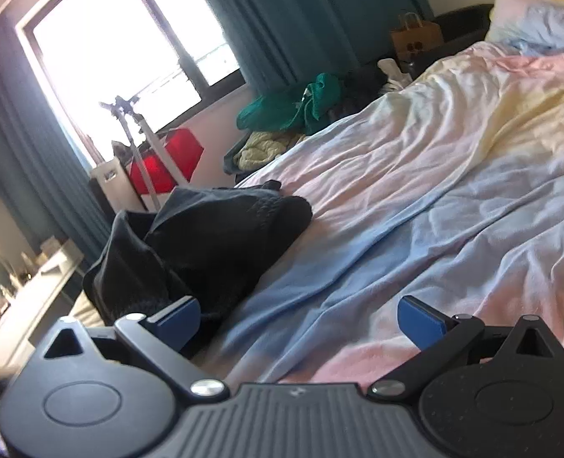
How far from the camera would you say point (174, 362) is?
6.8 centimeters

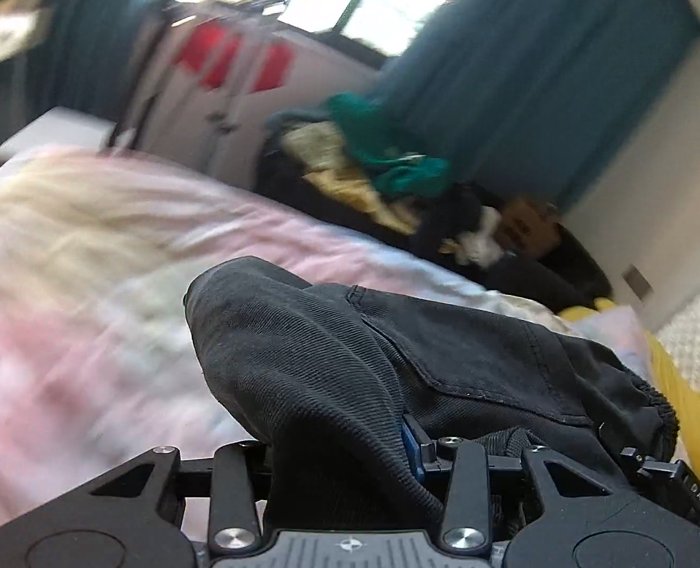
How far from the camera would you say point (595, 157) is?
198.9 centimeters

